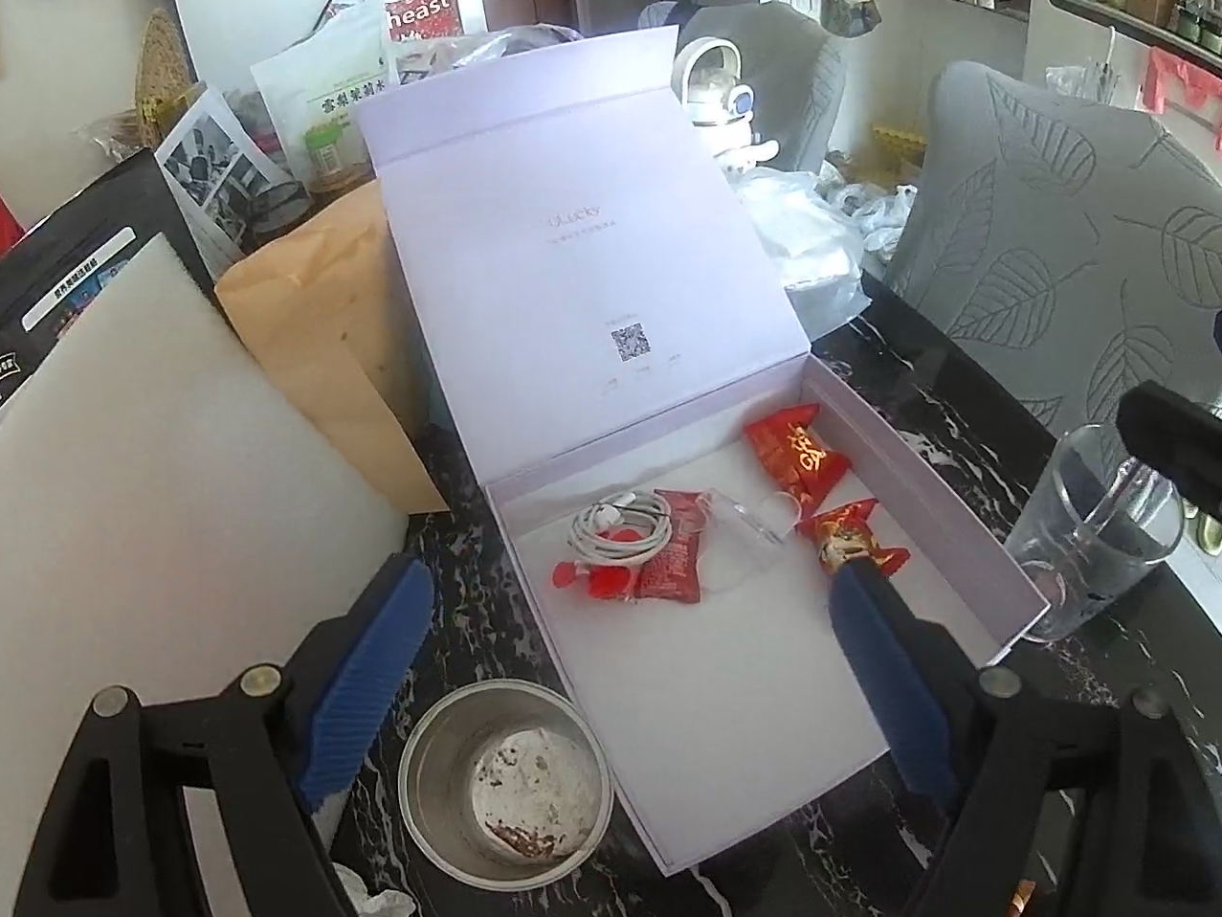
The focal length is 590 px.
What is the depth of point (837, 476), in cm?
35.4
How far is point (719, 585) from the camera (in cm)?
31.8
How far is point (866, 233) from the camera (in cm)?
179.9
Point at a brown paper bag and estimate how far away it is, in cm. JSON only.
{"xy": [358, 324], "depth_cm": 32.9}
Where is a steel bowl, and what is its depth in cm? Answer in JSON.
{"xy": [501, 769], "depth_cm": 25.2}
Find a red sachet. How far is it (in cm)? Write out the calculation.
Location: (794, 458)
Endpoints: (777, 412), (826, 496)
Apparent size = sqrt((826 - 777)^2 + (496 - 412)^2) = 97 px
True size: about 6.1 cm
Distance = focal length * true size / apparent size = 590 * 6.1 / 97 = 37.1 cm
